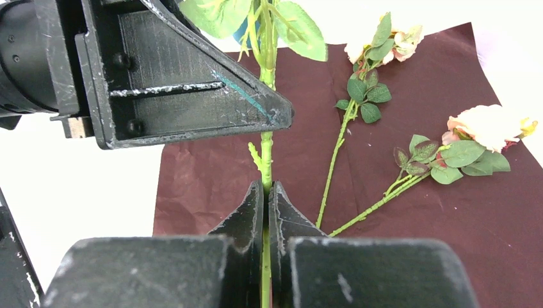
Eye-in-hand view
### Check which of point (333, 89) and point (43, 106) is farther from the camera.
point (333, 89)

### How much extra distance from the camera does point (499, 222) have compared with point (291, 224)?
260 millimeters

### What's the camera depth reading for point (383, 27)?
431 millimeters

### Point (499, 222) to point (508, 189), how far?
53 millimeters

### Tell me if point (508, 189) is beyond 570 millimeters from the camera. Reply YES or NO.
NO

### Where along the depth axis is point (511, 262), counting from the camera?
323 millimeters

